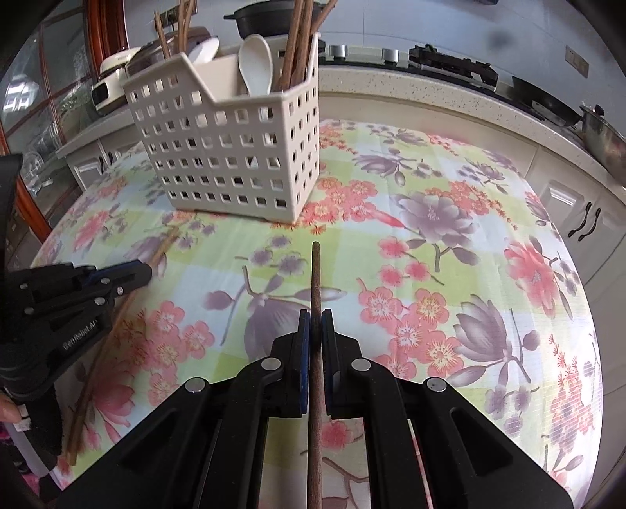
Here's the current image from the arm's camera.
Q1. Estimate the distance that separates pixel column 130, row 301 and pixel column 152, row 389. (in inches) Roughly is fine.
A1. That's roughly 3 inches.

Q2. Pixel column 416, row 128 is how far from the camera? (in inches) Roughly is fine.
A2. It's roughly 13 inches from the lens.

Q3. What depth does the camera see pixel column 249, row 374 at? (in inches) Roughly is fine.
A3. Approximately 3 inches.

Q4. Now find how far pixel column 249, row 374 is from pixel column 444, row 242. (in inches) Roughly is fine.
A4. Looks like 7 inches.

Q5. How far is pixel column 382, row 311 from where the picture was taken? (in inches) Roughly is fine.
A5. Around 6 inches.

